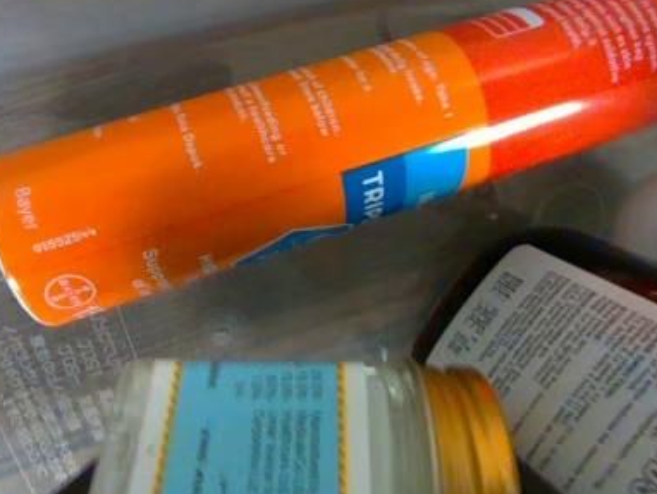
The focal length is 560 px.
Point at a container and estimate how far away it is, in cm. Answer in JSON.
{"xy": [312, 463], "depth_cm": 6.4}
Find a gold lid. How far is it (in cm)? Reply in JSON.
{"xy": [480, 475], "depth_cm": 6.8}
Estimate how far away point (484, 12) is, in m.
0.117
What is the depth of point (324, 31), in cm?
10.9
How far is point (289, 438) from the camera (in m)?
0.066
